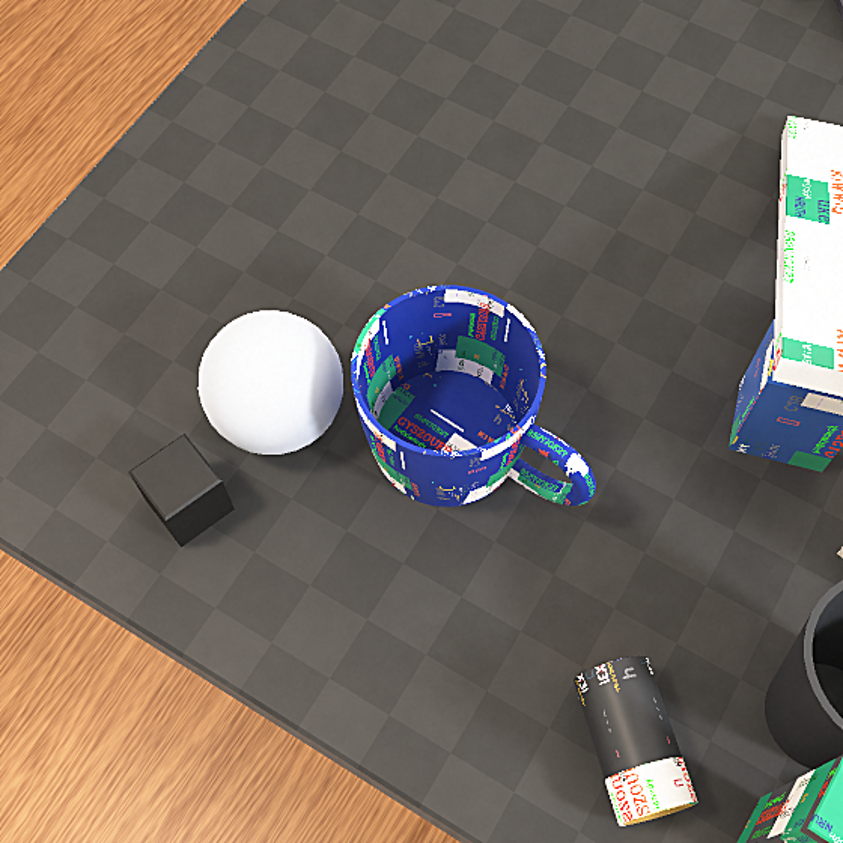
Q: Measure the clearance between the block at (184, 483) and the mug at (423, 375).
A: 6.6 cm
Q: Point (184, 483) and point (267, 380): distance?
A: 6.0 cm
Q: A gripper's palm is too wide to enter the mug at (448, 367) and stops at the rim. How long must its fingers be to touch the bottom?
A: 6.5 cm
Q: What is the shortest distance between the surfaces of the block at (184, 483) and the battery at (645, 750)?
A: 17.4 cm
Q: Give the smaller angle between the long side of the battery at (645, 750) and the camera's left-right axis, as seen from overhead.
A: 76 deg
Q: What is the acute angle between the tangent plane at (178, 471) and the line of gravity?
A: 90 deg
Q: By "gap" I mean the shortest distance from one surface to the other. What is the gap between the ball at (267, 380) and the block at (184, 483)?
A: 1.3 cm
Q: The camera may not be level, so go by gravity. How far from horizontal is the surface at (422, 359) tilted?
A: 83 deg
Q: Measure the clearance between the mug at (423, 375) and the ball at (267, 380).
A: 1.0 cm
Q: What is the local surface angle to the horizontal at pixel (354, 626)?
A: 0 deg
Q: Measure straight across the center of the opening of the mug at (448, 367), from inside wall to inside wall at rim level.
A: 7.8 cm
